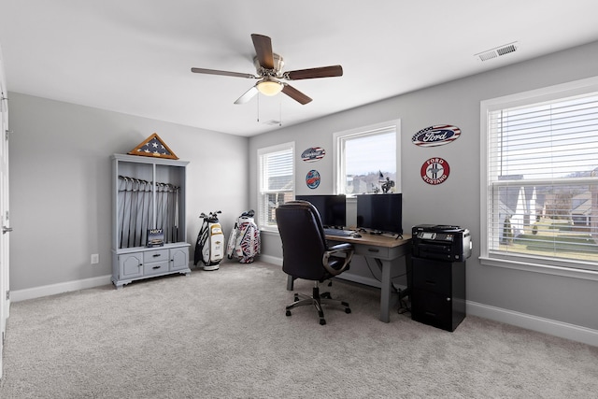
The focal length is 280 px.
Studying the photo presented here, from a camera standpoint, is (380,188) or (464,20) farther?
(380,188)

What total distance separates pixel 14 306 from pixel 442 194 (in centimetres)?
503

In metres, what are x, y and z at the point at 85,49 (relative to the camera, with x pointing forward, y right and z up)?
(2.46, -1.88, 1.32)

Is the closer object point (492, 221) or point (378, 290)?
point (492, 221)

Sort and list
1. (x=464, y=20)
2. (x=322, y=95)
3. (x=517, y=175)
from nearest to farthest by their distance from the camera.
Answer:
(x=464, y=20), (x=517, y=175), (x=322, y=95)

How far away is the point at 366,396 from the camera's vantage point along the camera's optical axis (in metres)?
1.71

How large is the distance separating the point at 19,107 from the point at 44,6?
226cm

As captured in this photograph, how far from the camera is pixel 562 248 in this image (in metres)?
2.50

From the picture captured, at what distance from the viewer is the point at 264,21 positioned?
2.08m

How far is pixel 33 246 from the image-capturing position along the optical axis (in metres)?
3.48

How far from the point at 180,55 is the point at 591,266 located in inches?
159

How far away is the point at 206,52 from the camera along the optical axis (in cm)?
252

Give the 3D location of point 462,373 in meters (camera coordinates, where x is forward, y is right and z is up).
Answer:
(1.94, 1.14, -1.21)

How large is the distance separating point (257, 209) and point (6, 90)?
378 centimetres

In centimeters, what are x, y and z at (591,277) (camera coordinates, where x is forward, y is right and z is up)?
(232, 244, -65)

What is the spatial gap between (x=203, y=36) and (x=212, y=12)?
33cm

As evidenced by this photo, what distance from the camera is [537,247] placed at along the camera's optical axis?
262 cm

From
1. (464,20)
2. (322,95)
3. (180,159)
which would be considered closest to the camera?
(464,20)

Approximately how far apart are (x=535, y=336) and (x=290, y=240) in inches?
92.2

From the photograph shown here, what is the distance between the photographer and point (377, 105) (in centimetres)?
376

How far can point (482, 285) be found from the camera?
114 inches

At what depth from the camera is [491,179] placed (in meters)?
2.86

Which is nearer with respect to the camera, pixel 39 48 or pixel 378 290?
pixel 39 48
